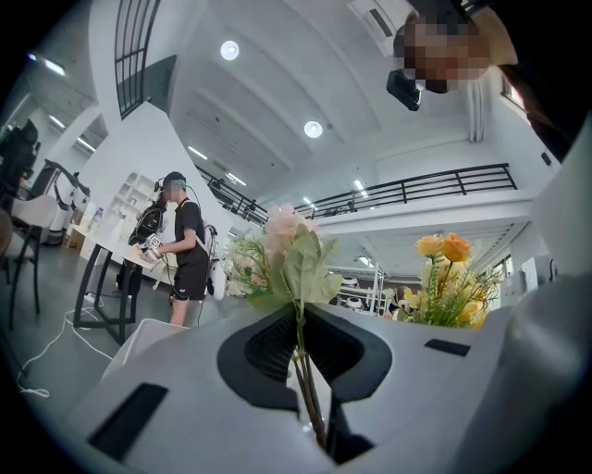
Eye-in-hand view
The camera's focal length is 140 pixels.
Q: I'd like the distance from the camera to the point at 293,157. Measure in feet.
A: 18.2 ft
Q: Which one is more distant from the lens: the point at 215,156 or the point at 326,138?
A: the point at 215,156
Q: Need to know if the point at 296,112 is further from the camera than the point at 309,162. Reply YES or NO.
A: NO
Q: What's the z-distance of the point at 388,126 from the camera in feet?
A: 10.3 ft
